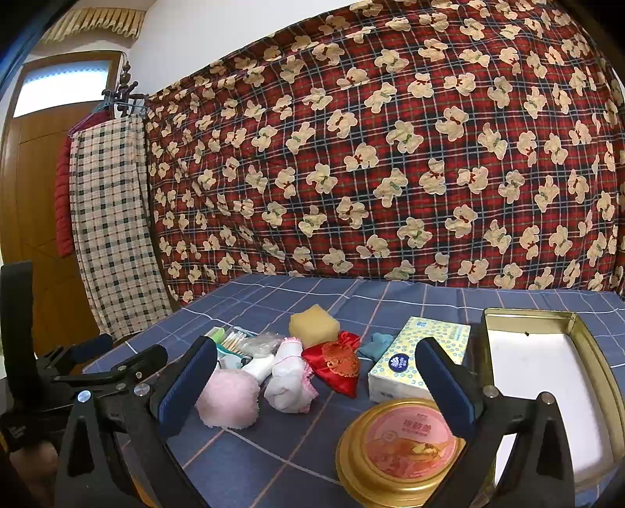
Input: How far back from the lens is the red plaid quilt at x=390, y=156?
Output: It's roughly 0.438 m from the lens.
Input: What distance separates point x=386, y=135 from the camera?
Output: Estimated at 0.424 m.
Input: Is it point x=268, y=116 or point x=508, y=172 that's closer to the camera?
Output: point x=508, y=172
Input: For point x=368, y=67 and point x=324, y=439, how much farther from the camera is the first?
Output: Around 0.188 m, I think.
